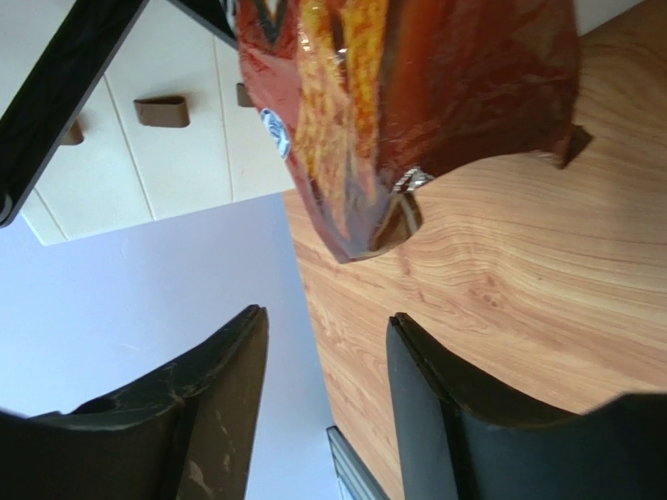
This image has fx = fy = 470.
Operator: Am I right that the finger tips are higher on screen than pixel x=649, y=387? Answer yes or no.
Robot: Yes.
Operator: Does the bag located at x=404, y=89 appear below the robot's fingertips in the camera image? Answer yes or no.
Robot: No.
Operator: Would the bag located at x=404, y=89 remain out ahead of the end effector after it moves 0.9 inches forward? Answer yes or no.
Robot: No.
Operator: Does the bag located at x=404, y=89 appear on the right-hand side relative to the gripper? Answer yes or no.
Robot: Yes.
